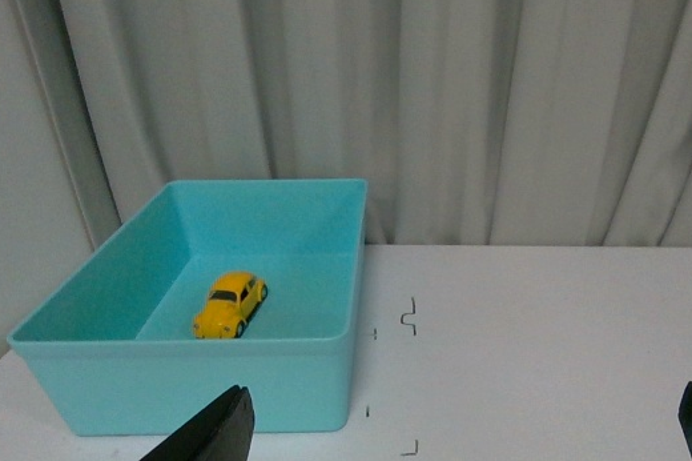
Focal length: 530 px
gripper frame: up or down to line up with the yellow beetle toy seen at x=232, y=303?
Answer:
down
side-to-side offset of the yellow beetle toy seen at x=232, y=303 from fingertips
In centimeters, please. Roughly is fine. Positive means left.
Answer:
18
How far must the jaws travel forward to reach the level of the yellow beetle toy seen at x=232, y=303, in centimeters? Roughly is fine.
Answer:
35
